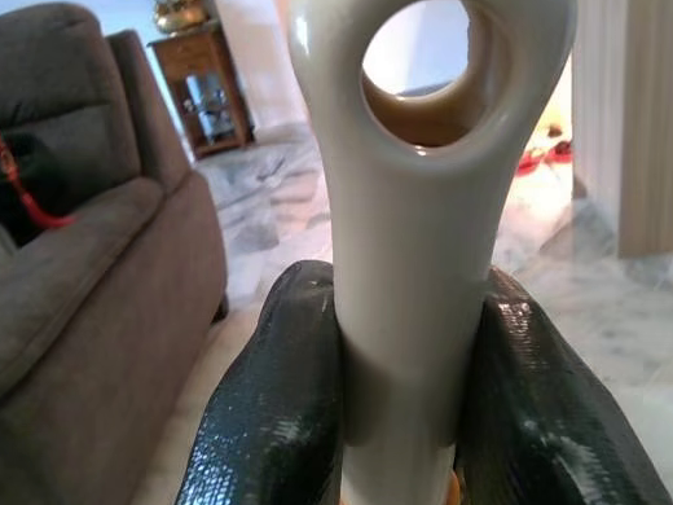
> Can you tell how far the surface at (x=45, y=447) is from the camera, in centimetres?
The range from the camera to the surface at (x=45, y=447) is 84.3 centimetres.
> distance from camera to the surface at (x=343, y=271), in centimetres?
From the lens, the surface at (x=343, y=271) is about 6.8 centimetres away.
> Camera-to-surface at (x=355, y=302) range, in centimetres?
By my estimate, the surface at (x=355, y=302) is 6.8 centimetres from the camera.
> How far is the surface at (x=374, y=431) located from the surface at (x=392, y=333), in centimetres?
The distance from the surface at (x=374, y=431) to the surface at (x=392, y=333) is 1.9 centimetres.
